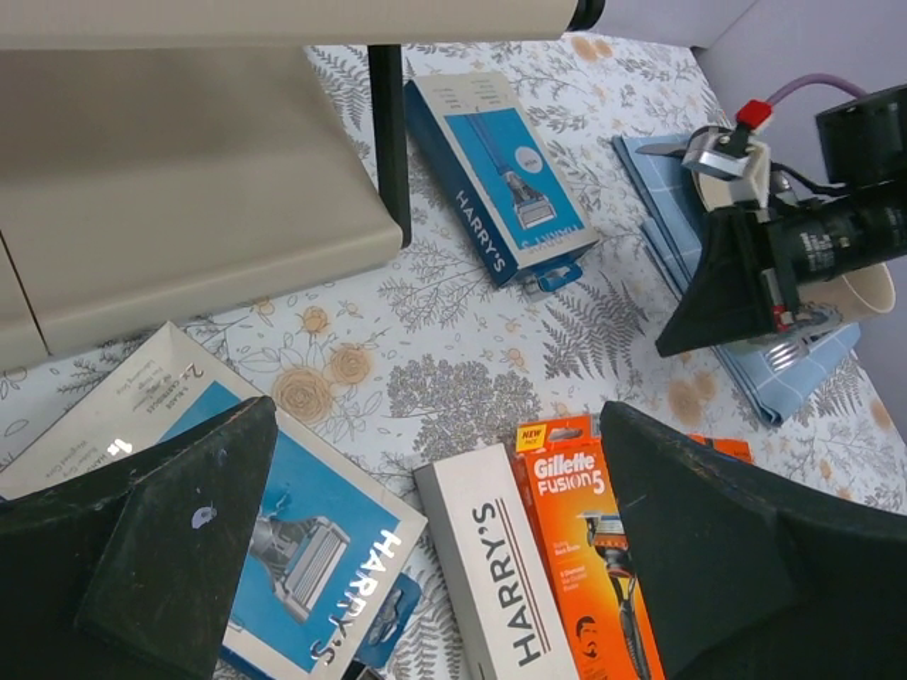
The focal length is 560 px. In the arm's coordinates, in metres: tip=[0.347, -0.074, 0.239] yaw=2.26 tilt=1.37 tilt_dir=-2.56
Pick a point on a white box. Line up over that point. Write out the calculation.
White box: at (502, 598)
Spot straight below the gripper: (281, 515)
Offset right in the picture ~ 0.138 m
Offset up in the picture ~ -0.039 m
Picture right, in the arm's axes = (cos(yaw), sin(yaw)) = (cos(2.26), sin(2.26)) = (-0.636, 0.772)
Picture up, in the arm's axes = (-sin(yaw), cos(yaw)) = (-0.772, -0.636)
Move = offset right * picture right + offset up * picture up = 0.138 * (-0.636, 0.772) + (-0.039) * (-0.772, -0.636) = (-0.058, 0.131) m
New position = tip + move = (0.347, -0.074) + (-0.058, 0.131) = (0.289, 0.057) m
Distance to move = sqrt((-0.058)**2 + 0.131**2) = 0.143 m
Lined up before the move (within 0.02 m)? 0.143 >= 0.02, so no
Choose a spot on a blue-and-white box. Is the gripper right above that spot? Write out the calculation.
Blue-and-white box: at (530, 233)
Spot straight below the gripper: (281, 515)
Offset right in the picture ~ 0.172 m
Offset up in the picture ~ 0.240 m
Picture right, in the arm's axes = (cos(yaw), sin(yaw)) = (cos(2.26), sin(2.26)) = (-0.636, 0.772)
Picture up, in the arm's axes = (-sin(yaw), cos(yaw)) = (-0.772, -0.636)
Move = offset right * picture right + offset up * picture up = 0.172 * (-0.636, 0.772) + 0.240 * (-0.772, -0.636) = (-0.295, -0.020) m
New position = tip + move = (0.347, -0.074) + (-0.295, -0.020) = (0.052, -0.094) m
Distance to move = sqrt((-0.295)**2 + (-0.020)**2) = 0.296 m
Lined up (within 0.02 m)? 0.296 >= 0.02, so no
